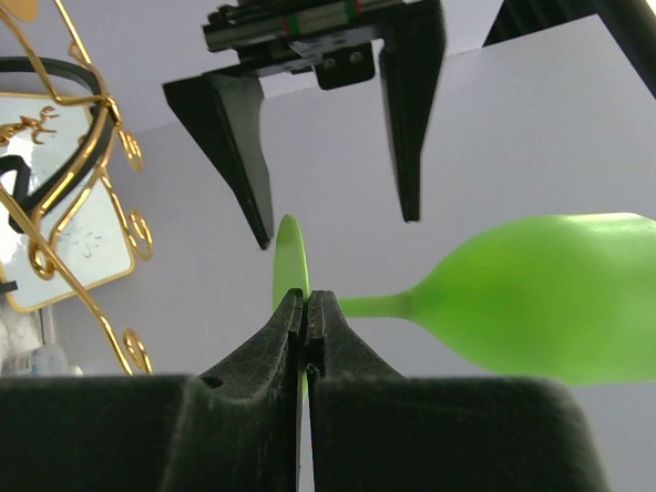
range to the bowl located at (560, 306): 16.9 cm.
shallower of point (297, 326) and point (653, 121): Point (297, 326).
point (585, 143) camera range: 84.2 cm.
point (49, 202) depth estimate: 22.1 cm.
point (602, 110) camera range: 86.5 cm.
deeper of point (368, 330) and point (283, 288): Point (368, 330).
